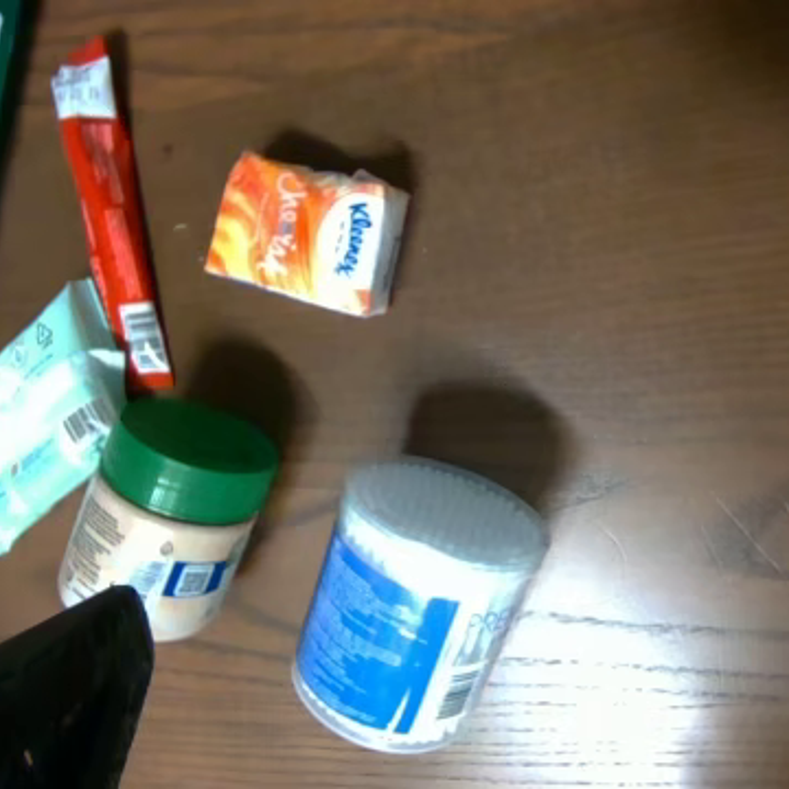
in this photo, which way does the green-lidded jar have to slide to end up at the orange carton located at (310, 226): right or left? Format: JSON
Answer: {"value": "right"}
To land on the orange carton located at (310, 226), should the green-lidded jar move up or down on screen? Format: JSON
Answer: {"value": "up"}
